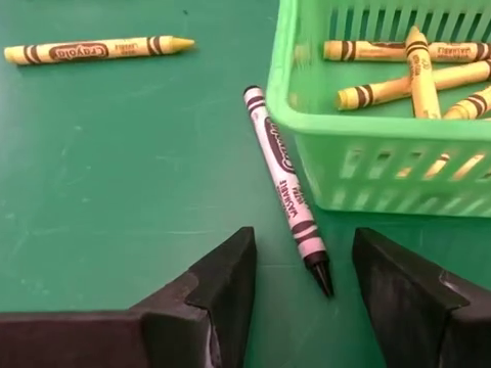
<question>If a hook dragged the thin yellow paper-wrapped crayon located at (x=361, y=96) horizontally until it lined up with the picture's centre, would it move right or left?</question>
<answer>Left.</answer>
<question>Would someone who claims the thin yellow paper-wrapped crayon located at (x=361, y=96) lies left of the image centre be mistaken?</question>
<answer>Yes.</answer>
